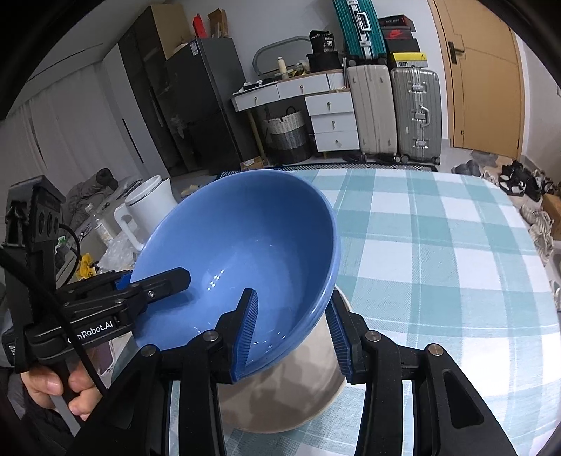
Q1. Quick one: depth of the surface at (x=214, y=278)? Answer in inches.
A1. 7.8 inches

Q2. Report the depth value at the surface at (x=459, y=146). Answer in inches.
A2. 64.4 inches

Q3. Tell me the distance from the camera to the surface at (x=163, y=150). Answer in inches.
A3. 102.4 inches

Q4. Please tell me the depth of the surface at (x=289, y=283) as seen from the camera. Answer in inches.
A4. 6.8 inches

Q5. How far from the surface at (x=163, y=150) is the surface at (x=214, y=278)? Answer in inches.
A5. 131.2 inches

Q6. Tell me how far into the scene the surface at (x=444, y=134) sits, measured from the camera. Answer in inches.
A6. 65.1 inches

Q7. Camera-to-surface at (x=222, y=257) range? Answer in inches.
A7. 8.1 inches

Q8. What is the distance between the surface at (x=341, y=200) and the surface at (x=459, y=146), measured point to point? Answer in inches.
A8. 90.5 inches

